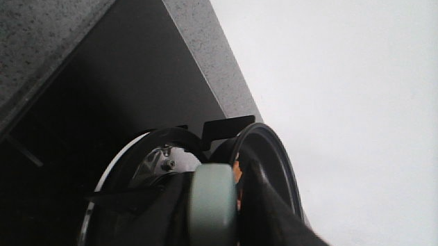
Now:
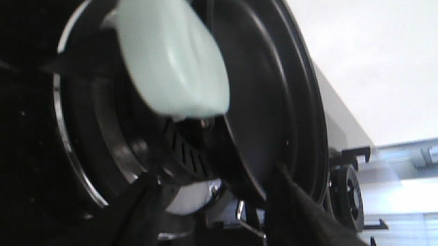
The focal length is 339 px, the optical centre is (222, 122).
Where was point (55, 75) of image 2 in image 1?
[91, 202]
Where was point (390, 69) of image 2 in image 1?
[375, 240]
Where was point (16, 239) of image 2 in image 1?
out of view
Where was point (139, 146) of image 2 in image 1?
out of view
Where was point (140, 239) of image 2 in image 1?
on the gripper
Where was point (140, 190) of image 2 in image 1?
on the gripper
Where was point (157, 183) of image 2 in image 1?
on the gripper
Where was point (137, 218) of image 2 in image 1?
on the gripper
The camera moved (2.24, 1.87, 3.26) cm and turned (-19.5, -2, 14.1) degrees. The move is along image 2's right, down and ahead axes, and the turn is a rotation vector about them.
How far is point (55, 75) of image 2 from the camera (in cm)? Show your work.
Match in image 1: (91, 202)
Lens distortion: small
With the camera's turn undone = (91, 202) rotated by (19.5, 2, -14.1) degrees = (117, 113)
Shift in x = 117 − 55 = 62 px
Pixels from centre = 117 − 222 = -105 px
Depth = (focal length × move right − pixels from centre × move ahead) ÷ shift = (339 × 2.24 − (-105) × 3.26) ÷ 62 = (759.36 − (-342.3)) ÷ 62 = 1101.66 ÷ 62 = 17.8 cm
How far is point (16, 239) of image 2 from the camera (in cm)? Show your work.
Match in image 1: out of view, so can't triangulate
Depth by eye ≈ 15.1 cm
